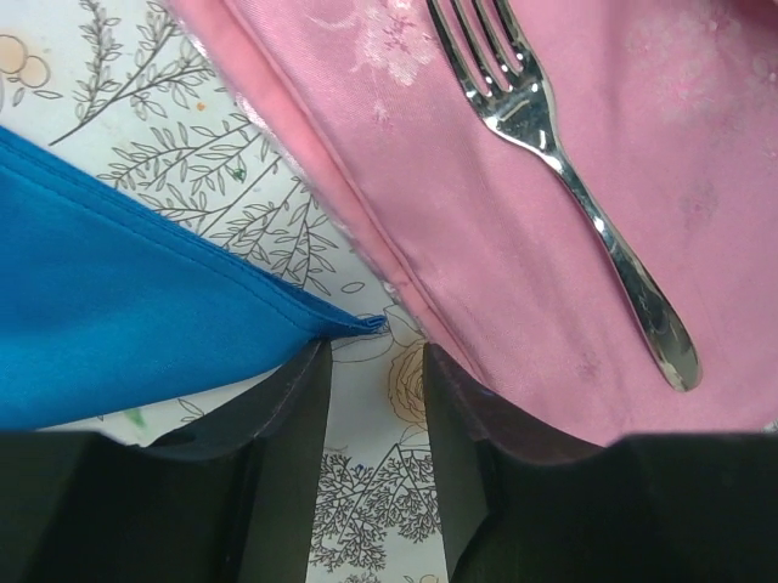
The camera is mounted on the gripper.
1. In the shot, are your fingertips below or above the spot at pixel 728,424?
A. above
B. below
A
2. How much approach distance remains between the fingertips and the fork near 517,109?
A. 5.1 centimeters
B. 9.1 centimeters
A
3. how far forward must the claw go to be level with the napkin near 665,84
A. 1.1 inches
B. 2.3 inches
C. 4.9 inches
B
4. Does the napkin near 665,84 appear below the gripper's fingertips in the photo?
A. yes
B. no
B
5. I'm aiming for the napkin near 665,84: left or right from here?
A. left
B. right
B
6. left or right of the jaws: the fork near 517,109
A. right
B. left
A
